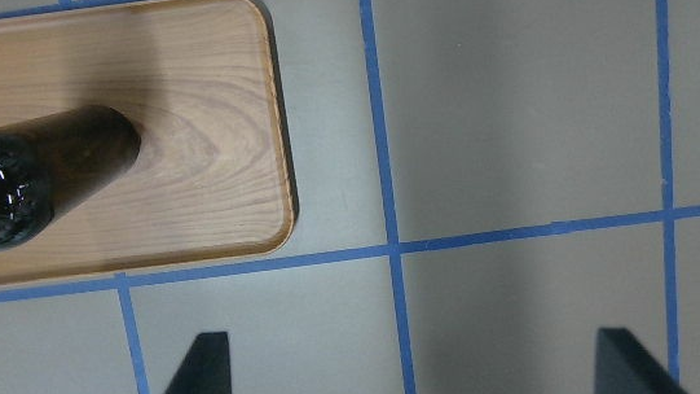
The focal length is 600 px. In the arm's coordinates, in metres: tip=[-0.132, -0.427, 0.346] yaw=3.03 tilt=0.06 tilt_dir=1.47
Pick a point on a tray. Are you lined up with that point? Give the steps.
Tray: at (202, 75)
Going straight down, the gripper lands at: (376, 129)
Error right in the image ≈ -0.143 m
Error up in the image ≈ 0.047 m
Image right, in the arm's axes = (cos(yaw), sin(yaw)) = (cos(3.03), sin(3.03)) = (-0.994, 0.111)
Image up, in the arm's axes = (-sin(yaw), cos(yaw)) = (-0.111, -0.994)
Move = error right × image right + error up × image up = -0.143 × (-0.994, 0.111) + 0.047 × (-0.111, -0.994) = (0.137, -0.063) m
Goal = tip + move = (-0.132, -0.427) + (0.137, -0.063) = (0.005, -0.490) m
Length of the move = √(0.137² + (-0.063)²) = 0.151 m
Lined up (within 0.02 m)? 0.151 ≥ 0.02, so no
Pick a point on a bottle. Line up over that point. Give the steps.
Bottle: at (23, 184)
Going straight down, the gripper lands at: (376, 129)
Error right in the image ≈ -0.207 m
Error up in the image ≈ -0.003 m
Image right, in the arm's axes = (cos(yaw), sin(yaw)) = (cos(3.03), sin(3.03)) = (-0.994, 0.111)
Image up, in the arm's axes = (-sin(yaw), cos(yaw)) = (-0.111, -0.994)
Move = error right × image right + error up × image up = -0.207 × (-0.994, 0.111) + (-0.003) × (-0.111, -0.994) = (0.206, -0.020) m
Goal = tip + move = (-0.132, -0.427) + (0.206, -0.020) = (0.074, -0.447) m
Length of the move = √(0.206² + (-0.020)²) = 0.207 m
Lined up already (within 0.02 m)? 0.207 ≥ 0.02, so no
